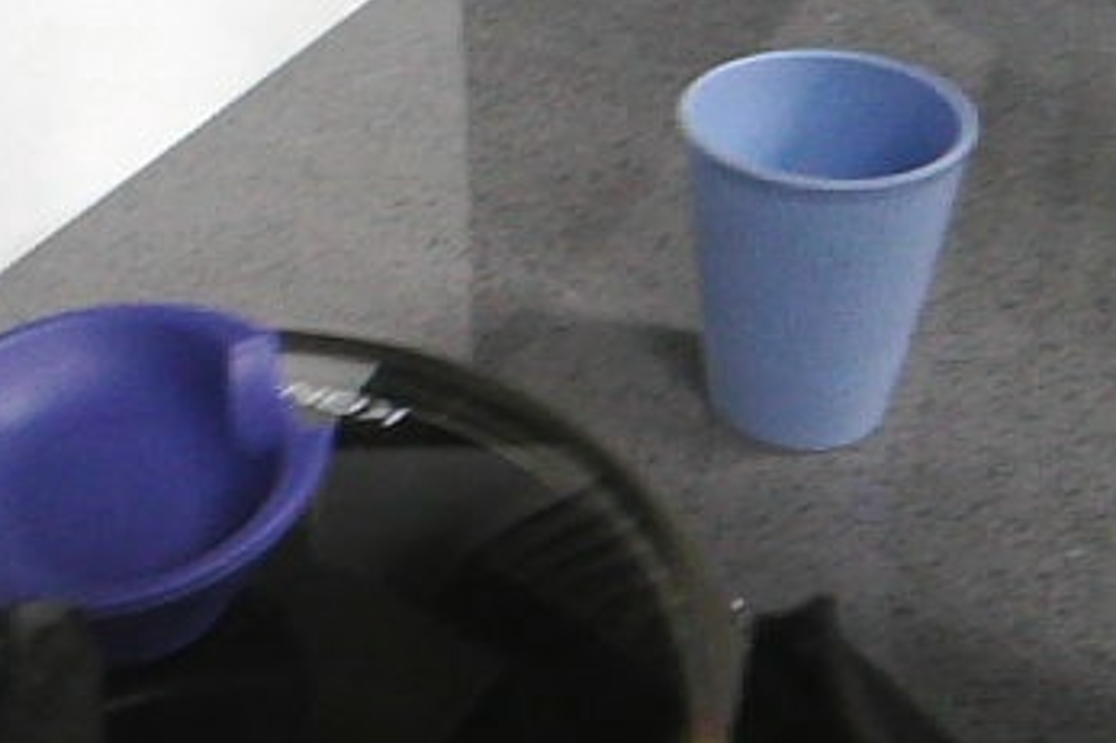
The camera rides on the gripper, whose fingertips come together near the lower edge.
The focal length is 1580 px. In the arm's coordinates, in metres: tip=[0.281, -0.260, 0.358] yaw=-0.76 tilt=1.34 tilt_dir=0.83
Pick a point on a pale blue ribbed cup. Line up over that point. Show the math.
Pale blue ribbed cup: pixel (818, 255)
Where the gripper would land: below the image
Error right in the image ~ 0.106 m
Error up in the image ~ 0.295 m
Image right, in the arm's axes = (cos(yaw), sin(yaw)) = (cos(-0.76), sin(-0.76)) = (0.725, -0.689)
Image up, in the arm's axes = (-sin(yaw), cos(yaw)) = (0.689, 0.725)
Move = error right * image right + error up * image up = 0.106 * (0.725, -0.689) + 0.295 * (0.689, 0.725) = (0.280, 0.141) m
Target = tip + move = (0.281, -0.260) + (0.280, 0.141) = (0.561, -0.119) m
Length of the move = sqrt(0.280**2 + 0.141**2) = 0.313 m
Already lined up (within 0.02 m)? 0.313 >= 0.02, so no
